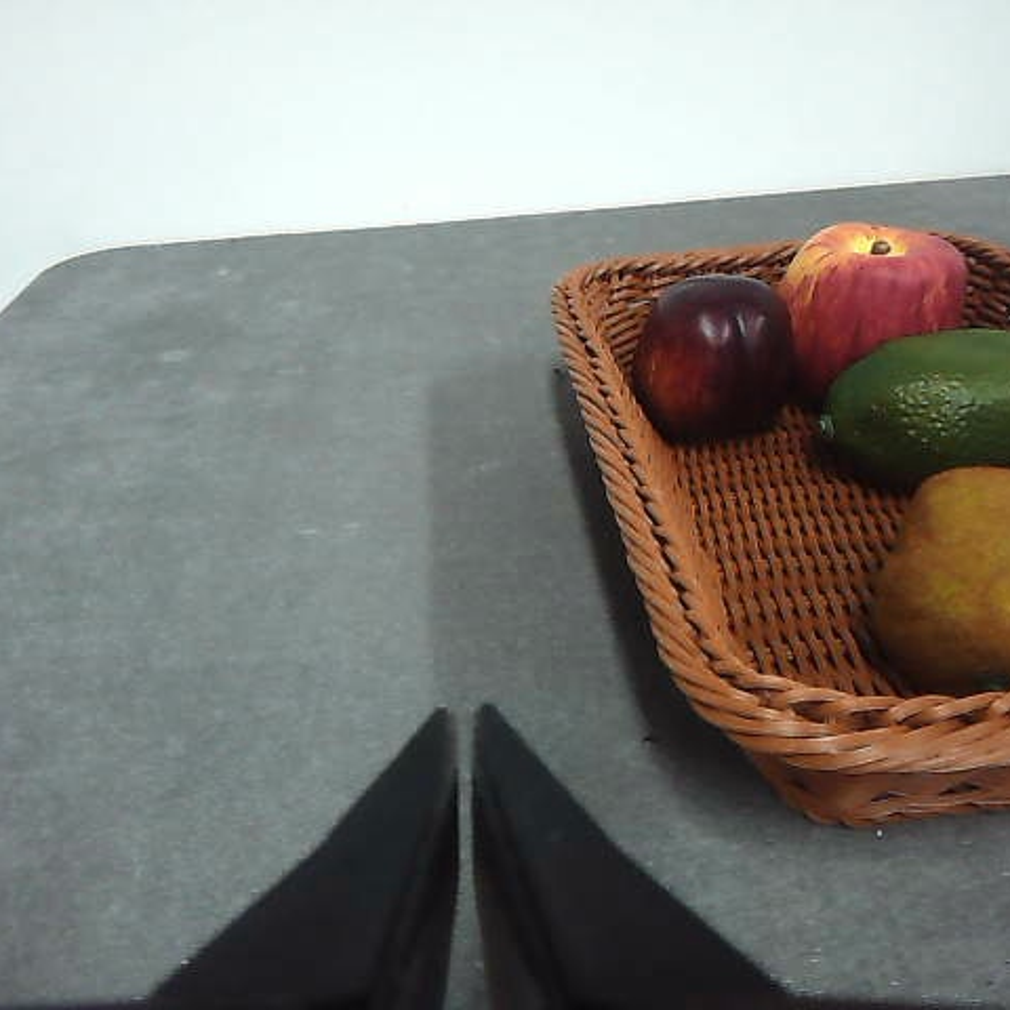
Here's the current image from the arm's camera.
Kindly provide the distance between the green avocado seen at (945,402) and the dark plum seen at (716,354).
Approx. 7.8 cm
the dark plum seen at (716,354), width
Approx. 6.0 cm
As seen in the photo, which lies farther from the camera: the brownish-yellow fruit seen at (990,579) or the dark plum seen at (716,354)?
The dark plum
